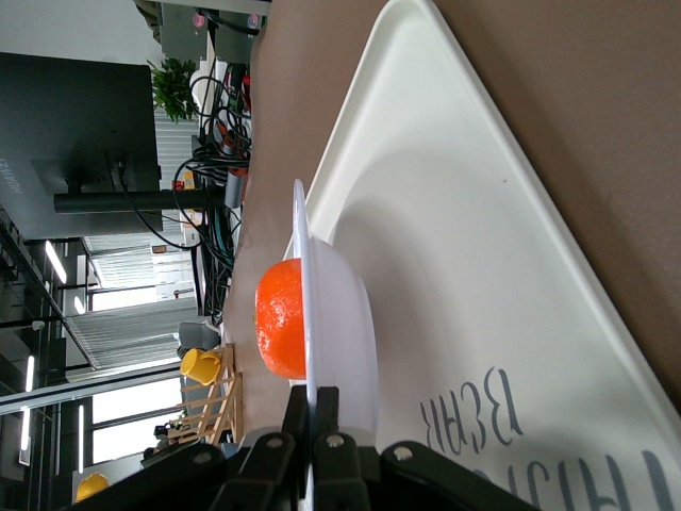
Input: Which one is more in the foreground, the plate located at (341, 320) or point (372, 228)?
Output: plate located at (341, 320)
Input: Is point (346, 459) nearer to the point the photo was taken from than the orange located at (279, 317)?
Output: Yes
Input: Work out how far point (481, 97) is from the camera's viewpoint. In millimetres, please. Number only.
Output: 160
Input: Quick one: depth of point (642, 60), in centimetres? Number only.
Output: 11.5
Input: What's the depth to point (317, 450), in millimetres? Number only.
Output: 113
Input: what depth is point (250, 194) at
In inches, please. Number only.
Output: 24.9
